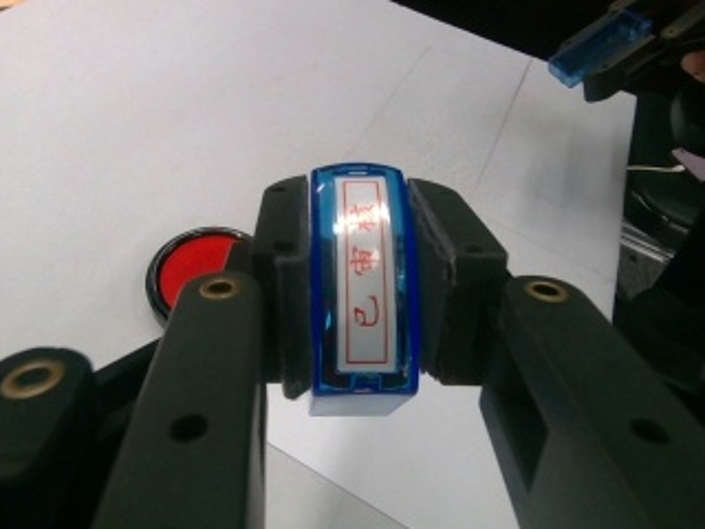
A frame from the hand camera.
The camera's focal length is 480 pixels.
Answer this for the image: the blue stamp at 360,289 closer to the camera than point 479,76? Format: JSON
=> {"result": true}
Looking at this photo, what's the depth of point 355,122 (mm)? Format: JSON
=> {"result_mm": 367}
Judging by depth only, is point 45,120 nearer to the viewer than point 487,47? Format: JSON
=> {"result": true}
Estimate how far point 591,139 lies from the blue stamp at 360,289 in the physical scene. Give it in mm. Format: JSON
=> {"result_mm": 394}
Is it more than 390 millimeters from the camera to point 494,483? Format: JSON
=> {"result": false}
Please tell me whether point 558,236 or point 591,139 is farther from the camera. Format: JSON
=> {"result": "point 591,139"}
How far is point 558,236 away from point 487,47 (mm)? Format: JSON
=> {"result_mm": 241}
